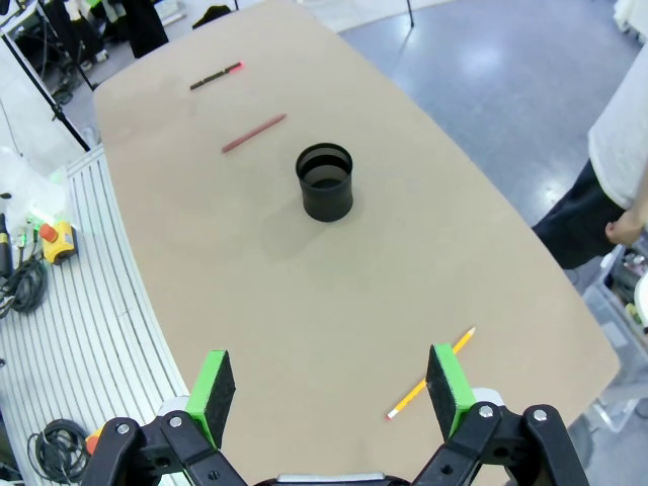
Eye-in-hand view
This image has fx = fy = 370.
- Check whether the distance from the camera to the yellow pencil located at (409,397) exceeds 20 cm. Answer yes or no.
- yes
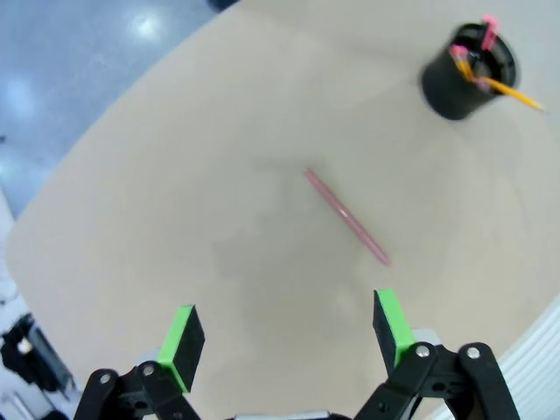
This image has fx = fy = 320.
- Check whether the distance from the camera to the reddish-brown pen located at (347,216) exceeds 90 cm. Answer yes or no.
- no
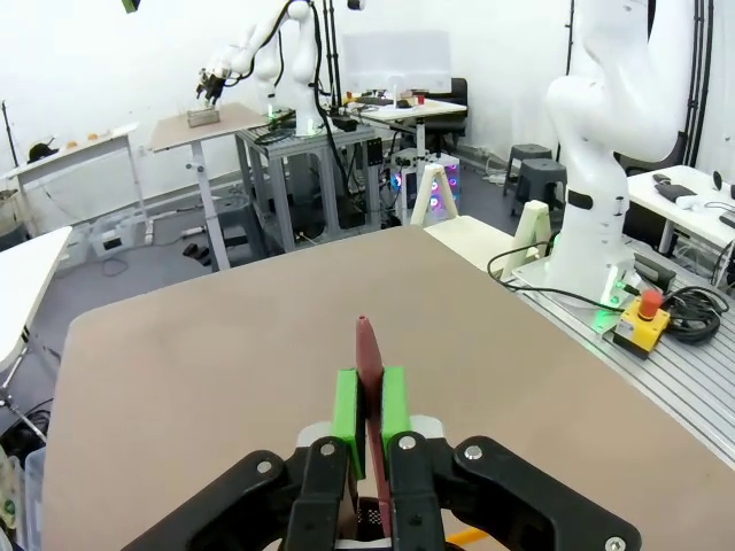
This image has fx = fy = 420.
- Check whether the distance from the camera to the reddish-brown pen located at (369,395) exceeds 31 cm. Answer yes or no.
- no
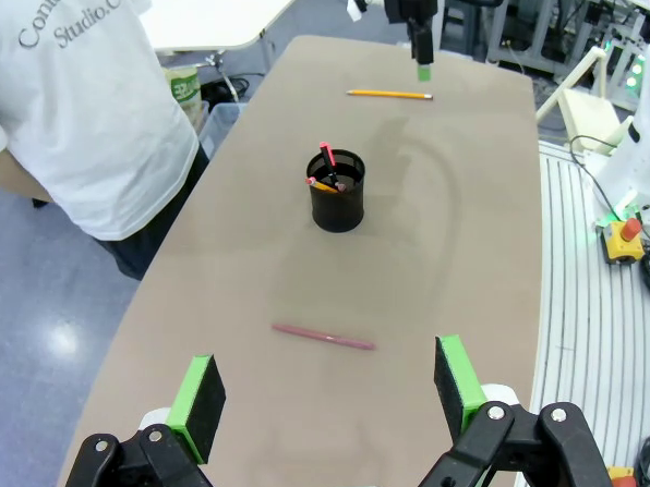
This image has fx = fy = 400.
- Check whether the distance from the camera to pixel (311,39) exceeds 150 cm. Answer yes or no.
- no
